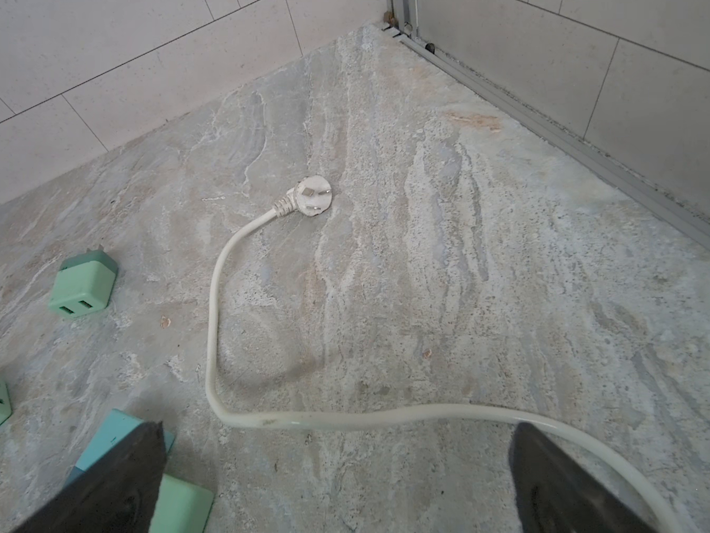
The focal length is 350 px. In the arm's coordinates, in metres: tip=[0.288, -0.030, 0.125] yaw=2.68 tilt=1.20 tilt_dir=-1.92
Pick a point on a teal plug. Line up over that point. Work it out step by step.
Teal plug: at (88, 273)
Spot straight below the gripper: (387, 505)
Offset right in the image ≈ -0.230 m
Offset up in the image ≈ 0.157 m
Image right, in the arm's axes = (cos(yaw), sin(yaw)) = (cos(2.68), sin(2.68)) = (-0.895, 0.445)
Image up, in the arm's axes = (-sin(yaw), cos(yaw)) = (-0.445, -0.895)
Move = offset right * image right + offset up * image up = -0.230 * (-0.895, 0.445) + 0.157 * (-0.445, -0.895) = (0.136, -0.243) m
Target = tip + move = (0.288, -0.030) + (0.136, -0.243) = (0.424, -0.273) m
Distance to move = sqrt(0.136^2 + (-0.243)^2) = 0.278 m
Lined up before moving (within 0.02 m)? 0.278 >= 0.02, so no
